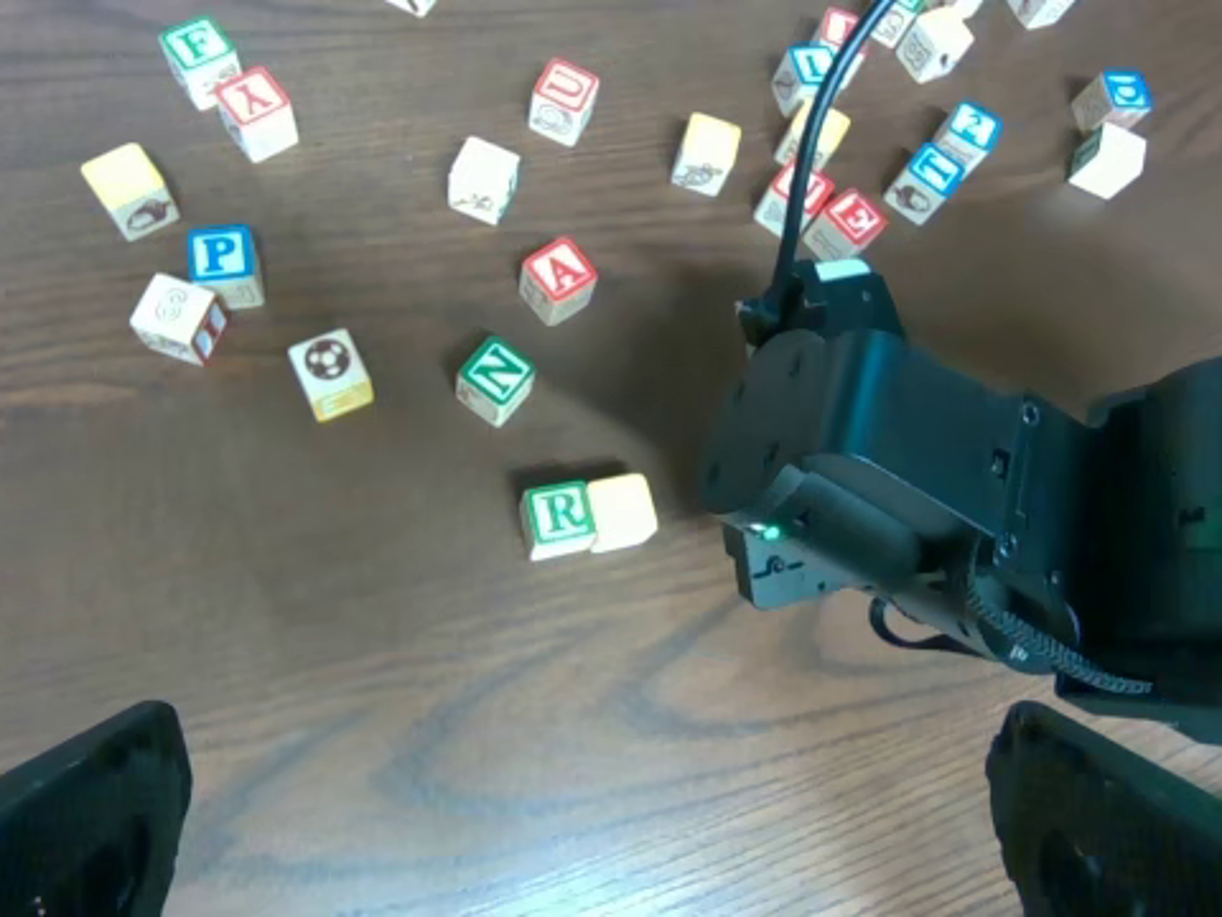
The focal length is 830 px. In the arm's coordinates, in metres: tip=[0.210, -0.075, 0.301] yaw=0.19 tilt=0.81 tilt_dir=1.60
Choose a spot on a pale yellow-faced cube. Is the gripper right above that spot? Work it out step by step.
Pale yellow-faced cube: pixel (709, 151)
Spot straight below the gripper: (463, 752)
Gap right in the picture ~ 0.119 m
Gap up in the picture ~ 0.325 m
Picture right, in the arm's axes = (cos(yaw), sin(yaw)) = (cos(0.19), sin(0.19)) = (0.982, 0.189)
Picture up, in the arm's axes = (-sin(yaw), cos(yaw)) = (-0.189, 0.982)
Move = gap right * picture right + gap up * picture up = 0.119 * (0.982, 0.189) + 0.325 * (-0.189, 0.982) = (0.055, 0.342) m
New position = tip + move = (0.210, -0.075) + (0.055, 0.342) = (0.265, 0.267) m
Distance to move = sqrt(0.055**2 + 0.342**2) = 0.346 m
Lined up (within 0.02 m)? 0.346 >= 0.02, so no
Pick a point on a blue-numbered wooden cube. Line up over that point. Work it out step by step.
Blue-numbered wooden cube: pixel (227, 276)
Spot straight below the gripper: (463, 752)
Gap right in the picture ~ -0.128 m
Gap up in the picture ~ 0.216 m
Picture right, in the arm's axes = (cos(yaw), sin(yaw)) = (cos(0.19), sin(0.19)) = (0.982, 0.189)
Picture up, in the arm's axes = (-sin(yaw), cos(yaw)) = (-0.189, 0.982)
Move = gap right * picture right + gap up * picture up = -0.128 * (0.982, 0.189) + 0.216 * (-0.189, 0.982) = (-0.167, 0.188) m
New position = tip + move = (0.210, -0.075) + (-0.167, 0.188) = (0.043, 0.113) m
Distance to move = sqrt((-0.167)**2 + 0.188**2) = 0.251 m
Lined up to begin with (within 0.02 m)? 0.251 >= 0.02, so no
